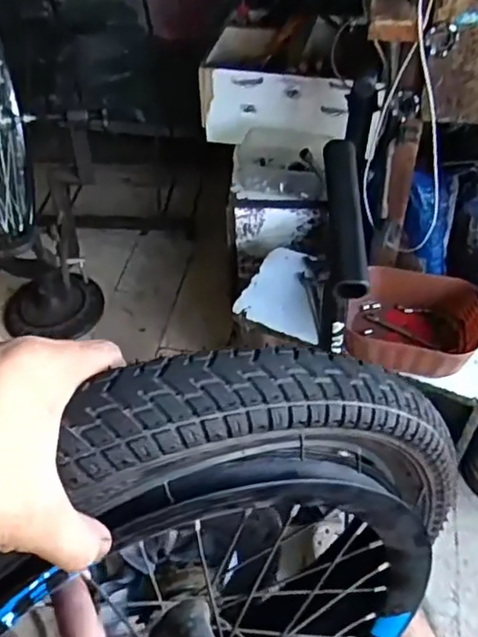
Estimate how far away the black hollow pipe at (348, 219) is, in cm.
61.7
